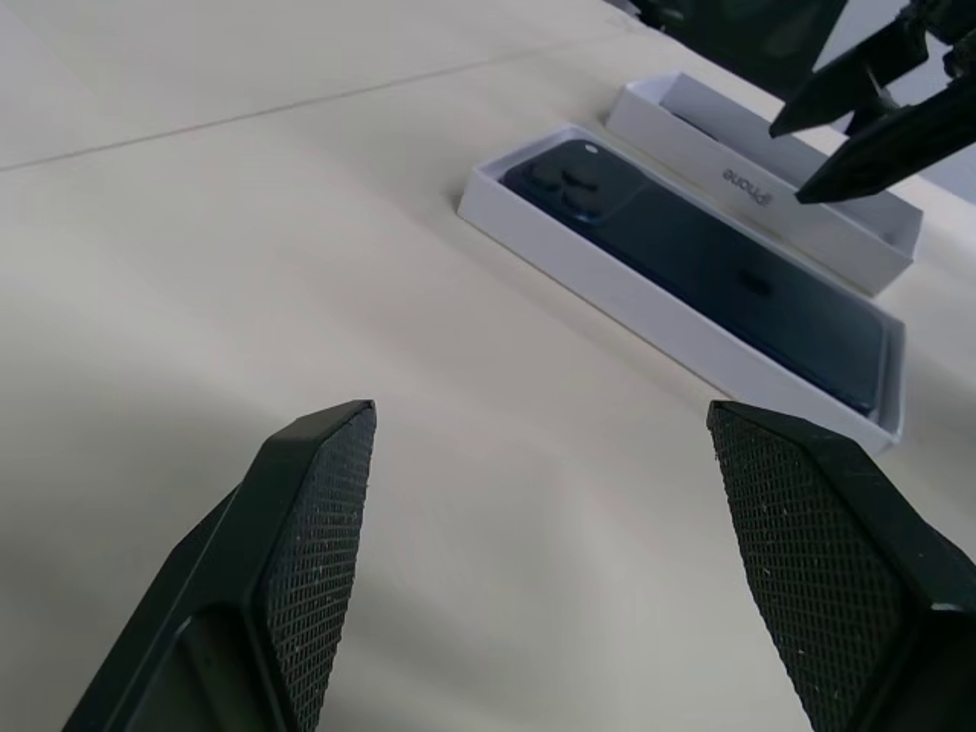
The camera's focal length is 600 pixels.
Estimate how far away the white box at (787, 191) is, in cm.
32.2
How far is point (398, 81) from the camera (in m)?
0.32
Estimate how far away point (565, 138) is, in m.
0.28
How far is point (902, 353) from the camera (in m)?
0.23
